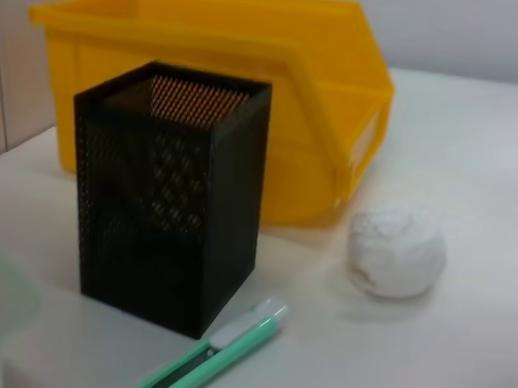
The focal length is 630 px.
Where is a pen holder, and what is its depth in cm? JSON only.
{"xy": [172, 211], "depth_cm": 28.5}
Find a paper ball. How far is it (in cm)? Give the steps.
Position in the image: (396, 250)
Edges: (396, 205), (396, 299)
Apparent size = 299 − 205 = 94 px
Real size ≈ 4.9 cm
Depth = focal length × real size / apparent size = 630 × 4.9 / 94 = 32.8 cm
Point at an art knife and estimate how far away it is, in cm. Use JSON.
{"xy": [218, 355], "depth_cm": 28.2}
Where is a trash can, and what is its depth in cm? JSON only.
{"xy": [270, 54], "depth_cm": 34.2}
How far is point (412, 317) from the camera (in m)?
0.322
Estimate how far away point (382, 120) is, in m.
0.448
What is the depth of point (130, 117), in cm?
28.0
